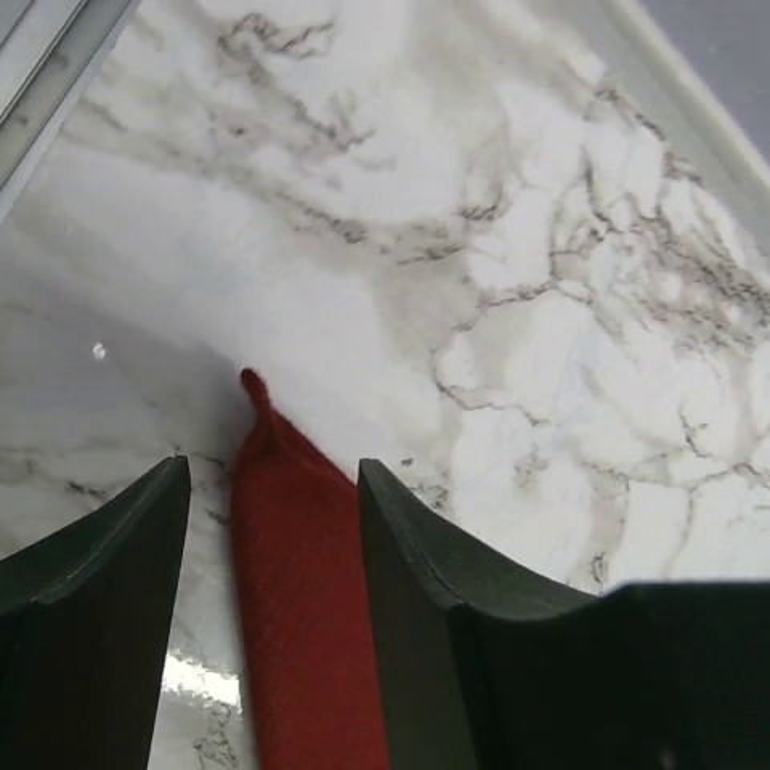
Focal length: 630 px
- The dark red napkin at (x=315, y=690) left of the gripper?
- no
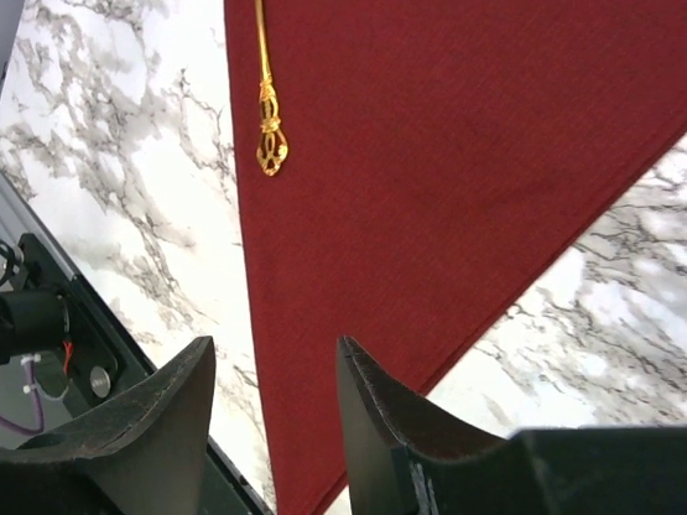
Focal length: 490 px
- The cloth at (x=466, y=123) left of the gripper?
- no
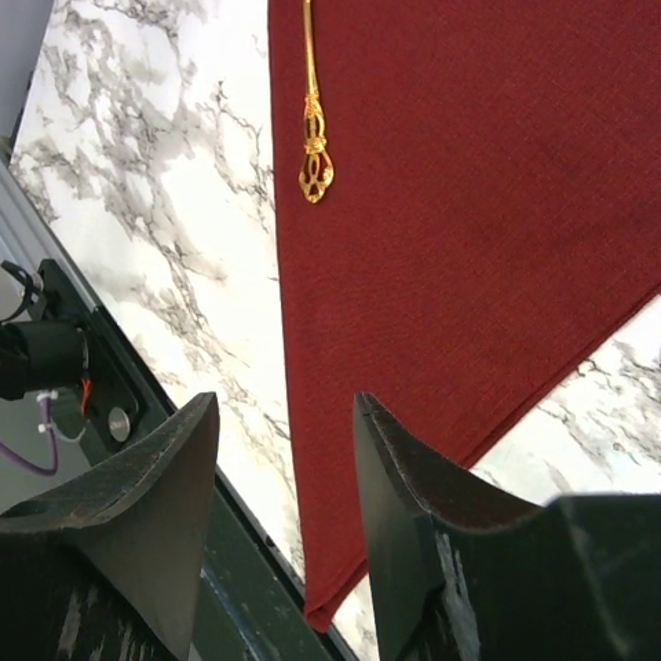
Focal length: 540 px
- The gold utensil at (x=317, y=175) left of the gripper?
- no
